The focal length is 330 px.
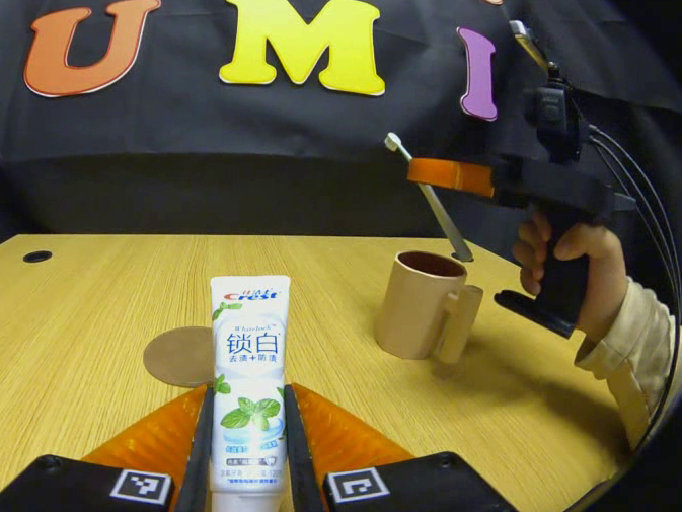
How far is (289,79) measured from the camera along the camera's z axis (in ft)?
1.77

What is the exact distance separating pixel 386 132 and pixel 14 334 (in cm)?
72.9

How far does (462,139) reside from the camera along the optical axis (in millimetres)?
713

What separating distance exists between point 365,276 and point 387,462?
0.42 m

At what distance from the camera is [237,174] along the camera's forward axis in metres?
0.56

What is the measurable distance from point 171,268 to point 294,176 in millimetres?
312

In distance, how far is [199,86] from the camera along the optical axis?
0.47 meters

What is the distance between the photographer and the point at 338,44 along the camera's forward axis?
1.789 feet

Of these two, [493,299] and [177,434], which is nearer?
[177,434]

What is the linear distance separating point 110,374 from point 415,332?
26.9 centimetres

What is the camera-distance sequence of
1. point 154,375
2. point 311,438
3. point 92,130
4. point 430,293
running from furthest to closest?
point 92,130 > point 430,293 > point 154,375 > point 311,438

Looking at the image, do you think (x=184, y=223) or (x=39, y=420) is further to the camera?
(x=184, y=223)

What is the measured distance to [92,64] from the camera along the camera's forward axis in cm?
36.2

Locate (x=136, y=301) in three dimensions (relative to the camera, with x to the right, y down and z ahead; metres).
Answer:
(-0.228, 0.060, 0.309)

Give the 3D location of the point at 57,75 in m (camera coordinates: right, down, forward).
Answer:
(-0.484, -0.399, 0.331)

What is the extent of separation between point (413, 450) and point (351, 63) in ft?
2.33

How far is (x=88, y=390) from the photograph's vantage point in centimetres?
16.8

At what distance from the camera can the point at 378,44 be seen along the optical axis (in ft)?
1.88

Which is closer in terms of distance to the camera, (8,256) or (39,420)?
(39,420)

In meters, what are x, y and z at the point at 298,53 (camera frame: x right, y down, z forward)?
(-0.052, -0.455, 0.525)

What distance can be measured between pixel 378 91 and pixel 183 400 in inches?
27.42

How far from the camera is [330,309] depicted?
380 mm

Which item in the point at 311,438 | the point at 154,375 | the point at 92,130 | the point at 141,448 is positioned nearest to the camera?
the point at 141,448
